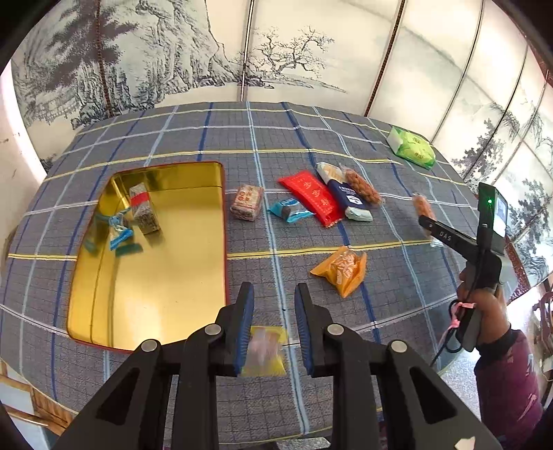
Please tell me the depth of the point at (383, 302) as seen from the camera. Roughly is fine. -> 240 mm
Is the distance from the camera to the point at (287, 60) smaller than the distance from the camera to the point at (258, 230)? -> no
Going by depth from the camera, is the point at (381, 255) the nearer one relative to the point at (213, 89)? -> yes
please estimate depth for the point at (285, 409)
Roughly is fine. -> 158 mm
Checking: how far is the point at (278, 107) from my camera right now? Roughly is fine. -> 532 mm
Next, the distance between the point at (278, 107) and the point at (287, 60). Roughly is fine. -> 223 mm
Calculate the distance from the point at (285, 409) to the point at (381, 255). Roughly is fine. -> 239 mm
